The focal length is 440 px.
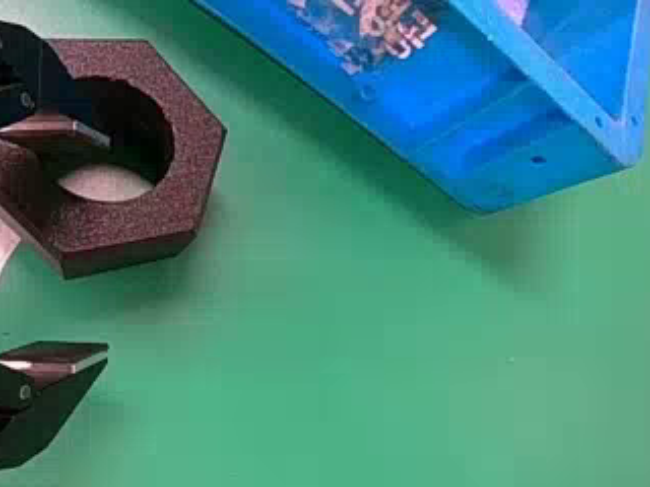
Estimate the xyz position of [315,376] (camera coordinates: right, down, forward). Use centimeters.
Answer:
(-0.5, 7.3, 23.9)

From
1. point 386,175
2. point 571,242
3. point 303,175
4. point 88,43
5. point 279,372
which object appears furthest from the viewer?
point 571,242

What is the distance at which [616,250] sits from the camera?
391 millimetres

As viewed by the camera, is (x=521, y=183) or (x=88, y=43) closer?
(x=88, y=43)

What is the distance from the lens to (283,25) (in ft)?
0.785

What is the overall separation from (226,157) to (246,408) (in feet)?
0.440

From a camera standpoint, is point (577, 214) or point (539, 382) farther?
point (577, 214)

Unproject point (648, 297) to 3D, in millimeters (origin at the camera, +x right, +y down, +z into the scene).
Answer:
(284, 48, 400)

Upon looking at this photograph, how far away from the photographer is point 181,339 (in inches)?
8.25

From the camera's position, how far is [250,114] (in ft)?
0.828

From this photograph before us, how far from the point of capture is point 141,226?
168mm

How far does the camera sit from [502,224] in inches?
13.09

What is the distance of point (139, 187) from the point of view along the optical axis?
0.213 meters

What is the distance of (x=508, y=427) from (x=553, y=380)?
0.184ft

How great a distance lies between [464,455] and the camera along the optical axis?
0.276 metres

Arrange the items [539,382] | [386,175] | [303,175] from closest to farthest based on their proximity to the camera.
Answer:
[303,175], [386,175], [539,382]

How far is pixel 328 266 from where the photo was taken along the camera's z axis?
25.7 cm

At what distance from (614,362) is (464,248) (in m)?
0.171

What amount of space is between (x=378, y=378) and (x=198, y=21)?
23.2cm

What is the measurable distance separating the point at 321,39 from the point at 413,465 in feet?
0.812

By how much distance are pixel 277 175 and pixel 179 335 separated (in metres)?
0.104

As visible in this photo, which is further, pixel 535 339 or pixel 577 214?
pixel 577 214

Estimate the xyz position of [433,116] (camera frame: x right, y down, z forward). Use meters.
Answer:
(0.062, -0.073, 0.256)
